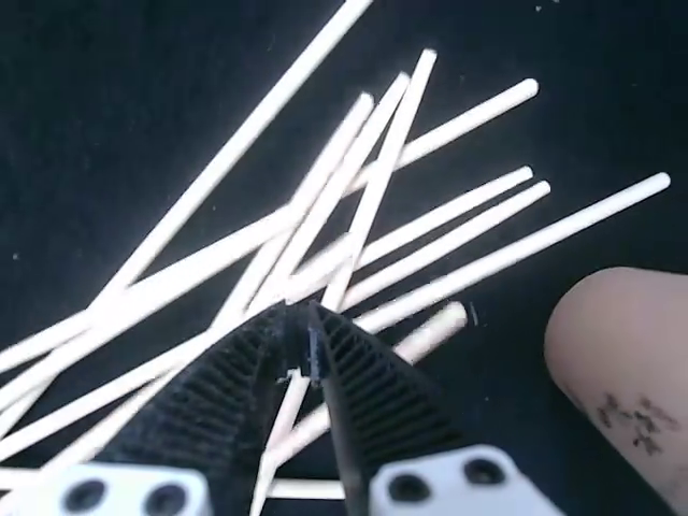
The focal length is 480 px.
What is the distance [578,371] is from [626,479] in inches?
2.69

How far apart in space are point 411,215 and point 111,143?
95 mm

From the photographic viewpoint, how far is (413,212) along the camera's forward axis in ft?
0.520

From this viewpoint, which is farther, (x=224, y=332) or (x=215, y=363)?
(x=224, y=332)

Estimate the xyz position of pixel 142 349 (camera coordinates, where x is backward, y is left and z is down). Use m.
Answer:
(-0.157, 0.068, 0.029)

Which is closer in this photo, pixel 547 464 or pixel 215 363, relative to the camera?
pixel 215 363

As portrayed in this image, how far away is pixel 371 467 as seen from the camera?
0.268 ft

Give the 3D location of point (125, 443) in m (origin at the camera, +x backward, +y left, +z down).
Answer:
(-0.086, 0.040, 0.033)

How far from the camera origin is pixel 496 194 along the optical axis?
15.9 centimetres

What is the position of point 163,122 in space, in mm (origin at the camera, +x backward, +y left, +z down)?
(-148, 58, -42)

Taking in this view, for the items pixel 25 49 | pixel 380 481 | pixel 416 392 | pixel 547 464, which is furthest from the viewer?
pixel 547 464

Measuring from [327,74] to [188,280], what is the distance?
0.077m

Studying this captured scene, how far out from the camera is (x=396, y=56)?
0.151 metres

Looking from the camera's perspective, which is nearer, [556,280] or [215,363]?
[215,363]

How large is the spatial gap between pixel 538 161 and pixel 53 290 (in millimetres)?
160

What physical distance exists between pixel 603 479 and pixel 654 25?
0.161 metres

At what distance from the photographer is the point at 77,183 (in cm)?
14.8

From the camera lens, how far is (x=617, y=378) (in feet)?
0.425

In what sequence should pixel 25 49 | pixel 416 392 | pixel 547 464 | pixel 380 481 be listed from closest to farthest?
pixel 380 481, pixel 416 392, pixel 25 49, pixel 547 464

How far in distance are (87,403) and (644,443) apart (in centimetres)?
16.1

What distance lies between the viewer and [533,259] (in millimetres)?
165

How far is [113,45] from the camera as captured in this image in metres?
0.144

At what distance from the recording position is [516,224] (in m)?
0.162
